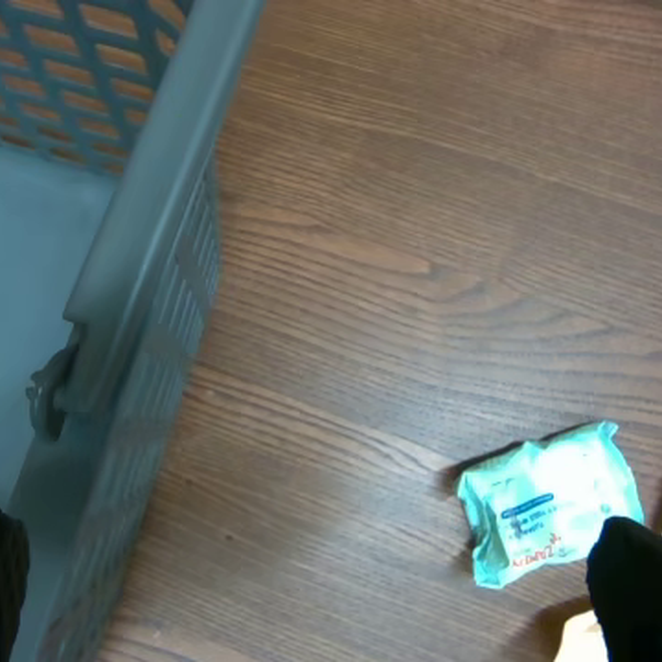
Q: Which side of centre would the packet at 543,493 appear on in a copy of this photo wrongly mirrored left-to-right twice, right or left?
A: right
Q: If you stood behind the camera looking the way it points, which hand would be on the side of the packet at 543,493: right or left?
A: right
